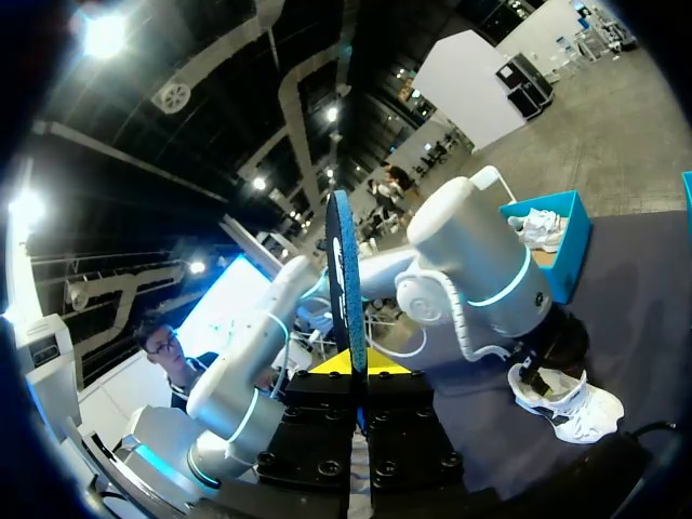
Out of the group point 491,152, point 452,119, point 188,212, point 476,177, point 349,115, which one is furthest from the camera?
point 349,115

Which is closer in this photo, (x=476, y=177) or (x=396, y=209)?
(x=476, y=177)

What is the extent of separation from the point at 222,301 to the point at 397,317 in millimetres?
2168

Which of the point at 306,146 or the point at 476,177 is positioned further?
the point at 306,146

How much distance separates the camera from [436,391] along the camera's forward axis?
60.7cm

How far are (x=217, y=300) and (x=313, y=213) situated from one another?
232.95 inches

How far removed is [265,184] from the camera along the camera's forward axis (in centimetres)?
621.6

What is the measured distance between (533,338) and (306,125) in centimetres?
704.1

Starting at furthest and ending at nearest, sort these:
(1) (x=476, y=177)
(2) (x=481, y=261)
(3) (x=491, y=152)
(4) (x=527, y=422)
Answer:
(3) (x=491, y=152), (1) (x=476, y=177), (4) (x=527, y=422), (2) (x=481, y=261)

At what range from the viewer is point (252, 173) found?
5518 mm

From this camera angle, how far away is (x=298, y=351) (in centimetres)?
424.8

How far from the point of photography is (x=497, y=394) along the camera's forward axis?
1.389 ft

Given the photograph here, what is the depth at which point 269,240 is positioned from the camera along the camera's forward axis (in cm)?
677.9

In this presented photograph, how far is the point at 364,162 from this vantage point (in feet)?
24.102

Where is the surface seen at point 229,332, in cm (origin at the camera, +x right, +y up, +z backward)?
(-107.0, -54.2, -157.8)

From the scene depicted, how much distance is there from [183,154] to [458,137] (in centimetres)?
732.0

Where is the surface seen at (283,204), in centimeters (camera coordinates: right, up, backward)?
(-250.9, 197.8, -691.4)

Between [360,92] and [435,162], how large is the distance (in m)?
3.354

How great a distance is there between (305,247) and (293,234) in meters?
0.683

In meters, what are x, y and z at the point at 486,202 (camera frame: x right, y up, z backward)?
(0.127, 0.064, -0.201)

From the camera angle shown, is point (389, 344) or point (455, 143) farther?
point (455, 143)

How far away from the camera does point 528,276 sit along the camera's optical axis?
0.631 feet

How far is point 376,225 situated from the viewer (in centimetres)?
671.2
